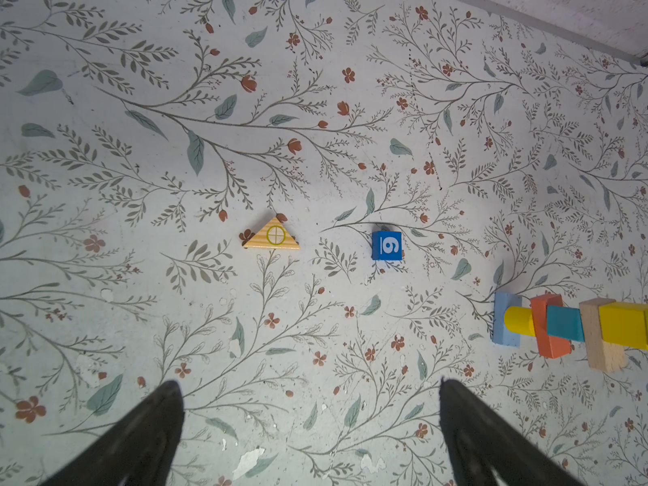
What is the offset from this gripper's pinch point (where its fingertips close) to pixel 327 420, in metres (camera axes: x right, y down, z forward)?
(0.007, 0.120, 0.187)

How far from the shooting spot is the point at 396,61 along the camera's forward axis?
343 millimetres

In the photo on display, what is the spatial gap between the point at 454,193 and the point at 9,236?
44.7 centimetres

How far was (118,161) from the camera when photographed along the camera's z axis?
0.238 meters

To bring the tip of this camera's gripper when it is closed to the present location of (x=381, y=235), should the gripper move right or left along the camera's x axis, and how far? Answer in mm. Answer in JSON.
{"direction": "right", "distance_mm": 66}

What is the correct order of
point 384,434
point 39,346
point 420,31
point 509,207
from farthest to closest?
point 509,207 → point 420,31 → point 384,434 → point 39,346

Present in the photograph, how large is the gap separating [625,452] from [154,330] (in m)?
0.654

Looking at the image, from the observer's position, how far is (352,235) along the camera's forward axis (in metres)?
0.306

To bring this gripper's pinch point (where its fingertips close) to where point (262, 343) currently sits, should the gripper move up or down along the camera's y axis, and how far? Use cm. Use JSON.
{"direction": "down", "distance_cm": 4.2}

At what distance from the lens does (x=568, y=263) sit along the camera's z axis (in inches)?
16.28

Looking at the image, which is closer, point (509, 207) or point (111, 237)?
point (111, 237)

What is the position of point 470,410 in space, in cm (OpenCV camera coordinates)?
(4.2, 4.5, 8.0)

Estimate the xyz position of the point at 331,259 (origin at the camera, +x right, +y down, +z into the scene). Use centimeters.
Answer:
(0.7, 1.7, 29.6)

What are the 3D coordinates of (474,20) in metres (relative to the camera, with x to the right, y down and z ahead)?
(0.213, -0.295, 0.391)

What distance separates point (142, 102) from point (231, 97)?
0.080 meters

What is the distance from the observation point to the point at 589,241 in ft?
1.416

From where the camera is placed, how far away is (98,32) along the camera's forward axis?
0.240 metres

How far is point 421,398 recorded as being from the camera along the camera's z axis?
1.045 feet

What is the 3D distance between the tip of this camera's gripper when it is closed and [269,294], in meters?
0.185

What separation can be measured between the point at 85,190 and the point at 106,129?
5.5cm

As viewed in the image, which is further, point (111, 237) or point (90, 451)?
point (111, 237)

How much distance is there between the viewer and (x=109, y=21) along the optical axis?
0.243 m

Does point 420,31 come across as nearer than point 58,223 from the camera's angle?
No

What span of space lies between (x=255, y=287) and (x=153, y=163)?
143mm

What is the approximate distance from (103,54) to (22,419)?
0.294 m

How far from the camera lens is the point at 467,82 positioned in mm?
378

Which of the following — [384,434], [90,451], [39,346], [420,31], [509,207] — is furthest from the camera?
[509,207]
